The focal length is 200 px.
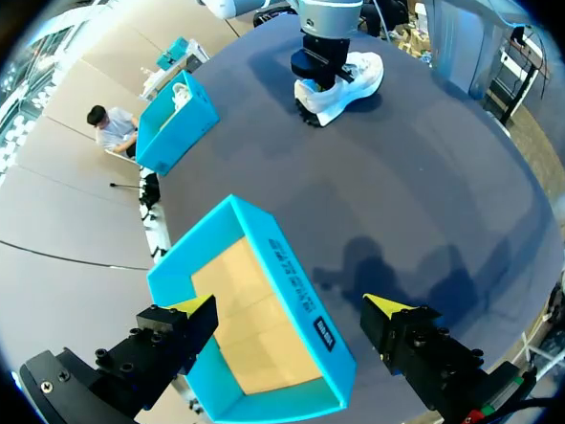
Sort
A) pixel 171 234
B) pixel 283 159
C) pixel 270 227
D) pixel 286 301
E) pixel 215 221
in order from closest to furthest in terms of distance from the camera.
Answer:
pixel 286 301, pixel 215 221, pixel 270 227, pixel 283 159, pixel 171 234

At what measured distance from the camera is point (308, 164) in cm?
43.9

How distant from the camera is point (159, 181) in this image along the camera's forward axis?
2.257ft

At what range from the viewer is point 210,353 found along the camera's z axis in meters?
0.37

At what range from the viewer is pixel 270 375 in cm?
34.1

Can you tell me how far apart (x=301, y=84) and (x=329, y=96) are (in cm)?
6.6

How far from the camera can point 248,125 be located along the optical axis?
0.55 meters

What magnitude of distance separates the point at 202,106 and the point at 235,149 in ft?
0.66

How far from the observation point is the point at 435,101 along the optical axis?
13.59 inches

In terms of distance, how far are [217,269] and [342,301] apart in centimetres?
29.7

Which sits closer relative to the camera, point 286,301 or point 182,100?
point 286,301

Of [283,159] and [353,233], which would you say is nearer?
[353,233]

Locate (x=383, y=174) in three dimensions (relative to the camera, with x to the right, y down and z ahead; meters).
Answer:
(0.203, -0.077, 0.366)

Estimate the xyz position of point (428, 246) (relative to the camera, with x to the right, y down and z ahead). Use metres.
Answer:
(0.269, 0.061, 0.299)

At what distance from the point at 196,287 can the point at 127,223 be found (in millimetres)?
1727

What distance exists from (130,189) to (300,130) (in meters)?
2.31

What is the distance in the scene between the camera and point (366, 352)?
0.29m

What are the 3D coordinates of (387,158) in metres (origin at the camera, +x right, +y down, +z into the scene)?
(0.217, -0.114, 0.370)

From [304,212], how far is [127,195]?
2265mm

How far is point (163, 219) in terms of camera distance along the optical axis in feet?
5.97

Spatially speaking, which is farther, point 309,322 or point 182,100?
point 182,100

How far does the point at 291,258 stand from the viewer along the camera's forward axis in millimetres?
367

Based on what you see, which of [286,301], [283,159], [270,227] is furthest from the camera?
[283,159]
